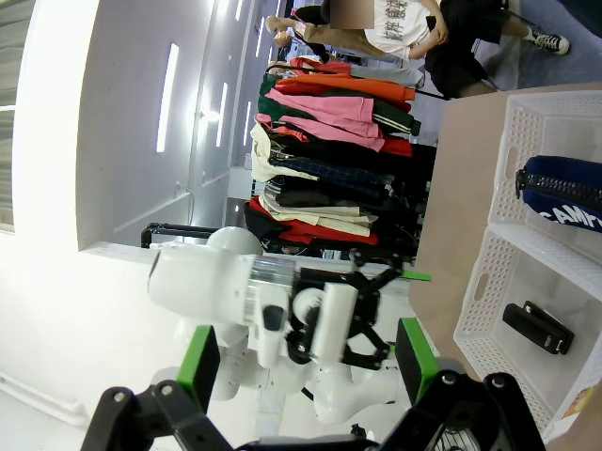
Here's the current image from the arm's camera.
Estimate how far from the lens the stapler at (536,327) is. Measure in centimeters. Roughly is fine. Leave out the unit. 37
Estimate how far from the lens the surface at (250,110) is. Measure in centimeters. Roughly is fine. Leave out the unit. 566
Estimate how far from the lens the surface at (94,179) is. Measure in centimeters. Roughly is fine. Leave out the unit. 190
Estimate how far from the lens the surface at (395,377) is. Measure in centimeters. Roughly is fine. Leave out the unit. 90
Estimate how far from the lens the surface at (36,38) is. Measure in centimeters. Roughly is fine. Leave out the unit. 142
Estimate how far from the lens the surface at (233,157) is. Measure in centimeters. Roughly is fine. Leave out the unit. 558
